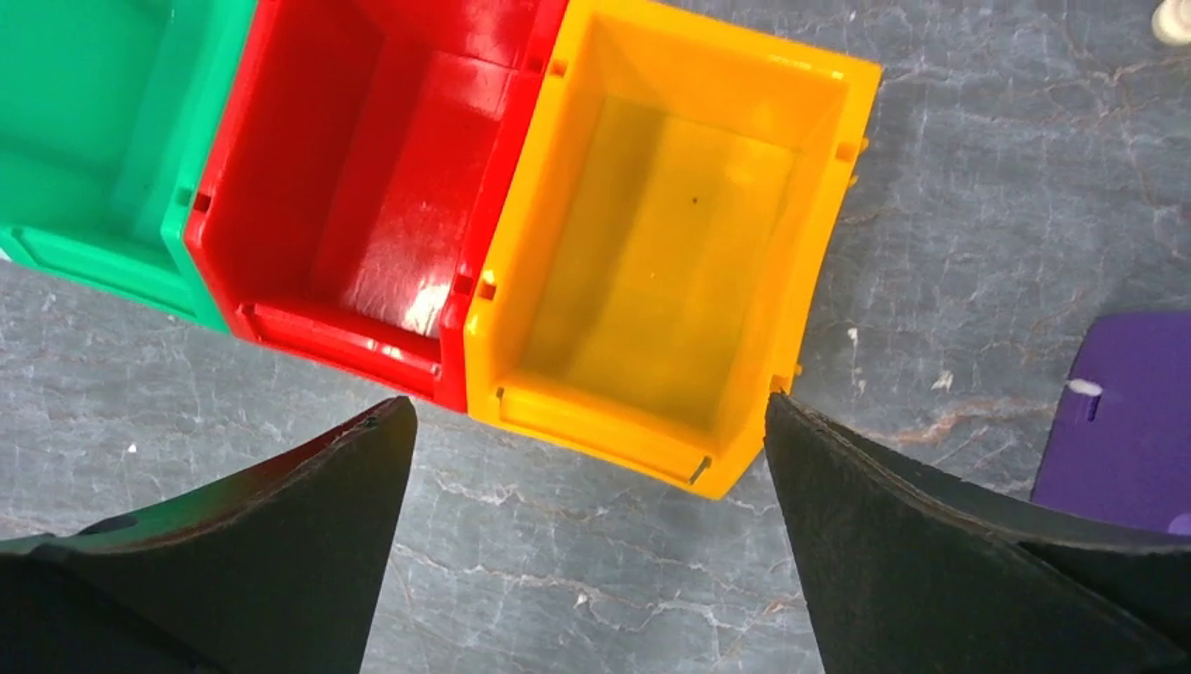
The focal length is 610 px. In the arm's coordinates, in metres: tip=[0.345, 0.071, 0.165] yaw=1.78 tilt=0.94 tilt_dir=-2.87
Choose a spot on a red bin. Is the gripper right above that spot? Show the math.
Red bin: at (365, 153)
Spot straight below the gripper: (615, 390)
Error right in the image: about -0.129 m
Error up in the image: about 0.123 m
Image right, in the arm's axes = (cos(yaw), sin(yaw)) = (cos(1.78), sin(1.78)) = (-0.208, 0.978)
Image up, in the arm's axes = (-sin(yaw), cos(yaw)) = (-0.978, -0.208)
Move = error right * image right + error up * image up = -0.129 * (-0.208, 0.978) + 0.123 * (-0.978, -0.208) = (-0.093, -0.152) m
Target = tip + move = (0.345, 0.071) + (-0.093, -0.152) = (0.252, -0.081) m
Length of the move = sqrt((-0.093)^2 + (-0.152)^2) = 0.178 m
Lined up (within 0.02 m)? 0.178 >= 0.02, so no
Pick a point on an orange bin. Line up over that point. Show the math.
Orange bin: at (634, 326)
Spot straight below the gripper: (615, 390)
Error right in the image: about 0.009 m
Error up in the image: about 0.032 m
Image right, in the arm's axes = (cos(yaw), sin(yaw)) = (cos(1.78), sin(1.78)) = (-0.208, 0.978)
Image up, in the arm's axes = (-sin(yaw), cos(yaw)) = (-0.978, -0.208)
Move = error right * image right + error up * image up = 0.009 * (-0.208, 0.978) + 0.032 * (-0.978, -0.208) = (-0.033, 0.002) m
Target = tip + move = (0.345, 0.071) + (-0.033, 0.002) = (0.312, 0.073) m
Length of the move = sqrt((-0.033)^2 + 0.002^2) = 0.033 m
Already lined up (within 0.02 m)? 0.033 >= 0.02, so no
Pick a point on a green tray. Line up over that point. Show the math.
Green tray: at (117, 66)
Spot straight below the gripper: (615, 390)
Error right in the image: about -0.252 m
Error up in the image: about 0.165 m
Image right, in the arm's axes = (cos(yaw), sin(yaw)) = (cos(1.78), sin(1.78)) = (-0.208, 0.978)
Image up, in the arm's axes = (-sin(yaw), cos(yaw)) = (-0.978, -0.208)
Move = error right * image right + error up * image up = -0.252 * (-0.208, 0.978) + 0.165 * (-0.978, -0.208) = (-0.109, -0.281) m
Target = tip + move = (0.345, 0.071) + (-0.109, -0.281) = (0.236, -0.210) m
Length of the move = sqrt((-0.109)^2 + (-0.281)^2) = 0.301 m
Already lined up (within 0.02 m)? 0.301 >= 0.02, so no
